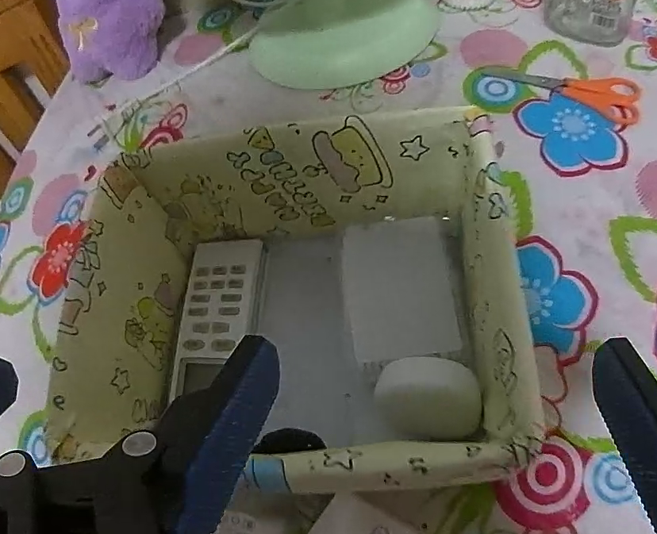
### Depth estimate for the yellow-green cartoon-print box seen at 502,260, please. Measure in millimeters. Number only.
168

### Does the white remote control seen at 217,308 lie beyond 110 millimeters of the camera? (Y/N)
Y

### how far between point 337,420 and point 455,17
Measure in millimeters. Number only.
354

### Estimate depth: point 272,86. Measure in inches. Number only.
15.5

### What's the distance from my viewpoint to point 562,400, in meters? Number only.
0.225

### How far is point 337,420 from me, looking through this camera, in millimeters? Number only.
244

